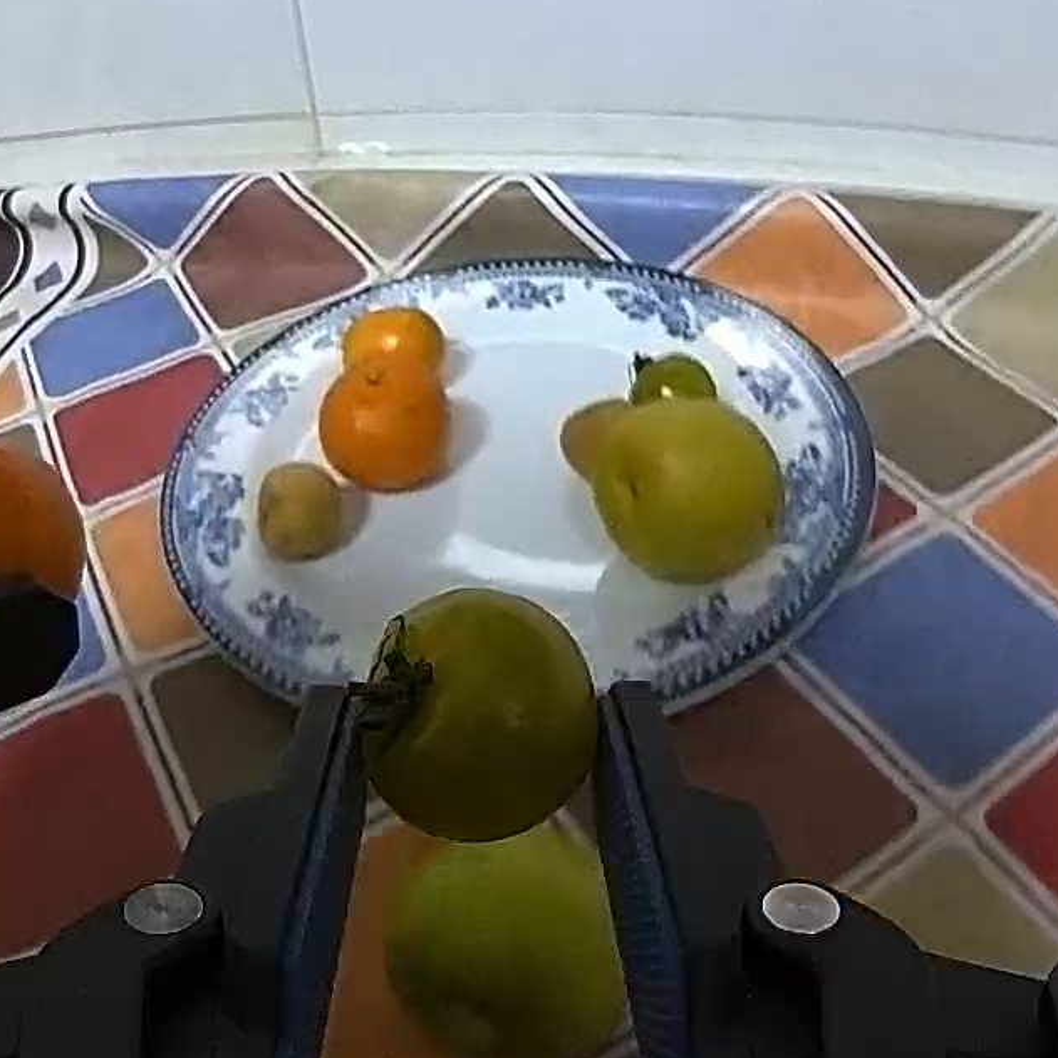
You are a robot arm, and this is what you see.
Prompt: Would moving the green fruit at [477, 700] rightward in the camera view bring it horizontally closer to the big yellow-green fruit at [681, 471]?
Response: yes

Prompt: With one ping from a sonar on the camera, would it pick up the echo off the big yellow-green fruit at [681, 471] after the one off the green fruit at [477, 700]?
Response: yes

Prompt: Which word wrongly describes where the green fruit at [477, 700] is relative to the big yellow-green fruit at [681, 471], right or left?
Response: right

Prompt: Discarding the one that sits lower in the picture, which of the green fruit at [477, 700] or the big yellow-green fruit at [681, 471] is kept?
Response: the big yellow-green fruit

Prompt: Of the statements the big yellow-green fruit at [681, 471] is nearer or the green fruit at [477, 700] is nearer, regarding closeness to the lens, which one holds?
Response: the green fruit is nearer

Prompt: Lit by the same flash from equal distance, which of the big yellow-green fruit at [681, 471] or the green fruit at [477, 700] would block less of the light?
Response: the green fruit

